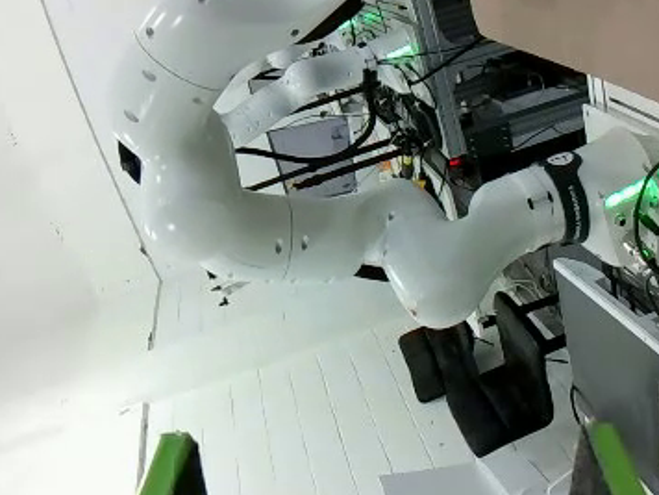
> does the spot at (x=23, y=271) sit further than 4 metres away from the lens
Yes.
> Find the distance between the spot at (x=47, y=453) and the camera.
Roughly 3.51 metres.
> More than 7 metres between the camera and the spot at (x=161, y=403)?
No.
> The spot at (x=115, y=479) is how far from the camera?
It's roughly 3.19 metres from the lens.
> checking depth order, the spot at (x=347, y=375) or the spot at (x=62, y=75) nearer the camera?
The nearer one is the spot at (x=347, y=375).
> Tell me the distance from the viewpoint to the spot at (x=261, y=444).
Around 3.14 metres.
